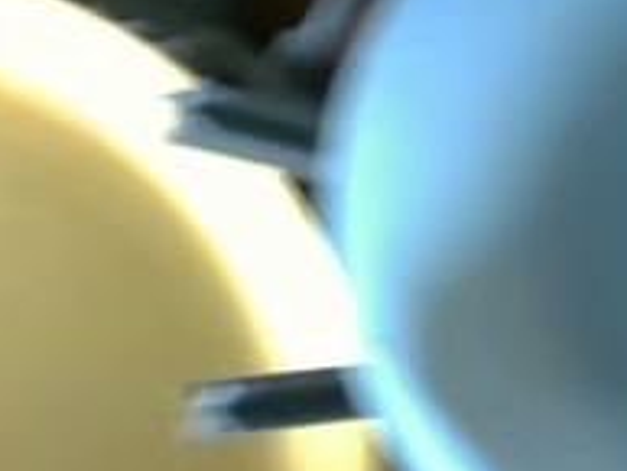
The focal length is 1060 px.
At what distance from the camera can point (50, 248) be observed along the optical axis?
22.3cm

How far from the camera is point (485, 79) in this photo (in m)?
0.133

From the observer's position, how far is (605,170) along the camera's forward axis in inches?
4.85

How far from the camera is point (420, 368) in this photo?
0.438 feet

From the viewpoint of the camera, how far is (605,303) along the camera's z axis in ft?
0.401

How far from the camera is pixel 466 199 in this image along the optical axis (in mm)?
131

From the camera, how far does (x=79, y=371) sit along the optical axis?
0.224 m

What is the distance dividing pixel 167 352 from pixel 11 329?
0.118ft

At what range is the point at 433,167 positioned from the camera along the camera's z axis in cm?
13.6

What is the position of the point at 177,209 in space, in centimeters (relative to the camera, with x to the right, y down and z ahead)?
(-3.1, -0.6, 24.0)

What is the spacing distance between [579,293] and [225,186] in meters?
0.128

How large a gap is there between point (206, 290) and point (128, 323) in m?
0.020

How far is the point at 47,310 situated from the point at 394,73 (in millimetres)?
109

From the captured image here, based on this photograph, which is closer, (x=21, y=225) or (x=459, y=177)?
(x=459, y=177)

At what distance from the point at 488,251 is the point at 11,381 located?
0.122 meters

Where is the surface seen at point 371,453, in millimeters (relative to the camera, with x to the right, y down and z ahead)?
(14, 51, 245)

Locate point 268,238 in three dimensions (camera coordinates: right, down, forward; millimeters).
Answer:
(-10, 1, 242)

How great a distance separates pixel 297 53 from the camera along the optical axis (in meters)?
0.276

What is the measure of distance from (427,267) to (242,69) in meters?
0.162
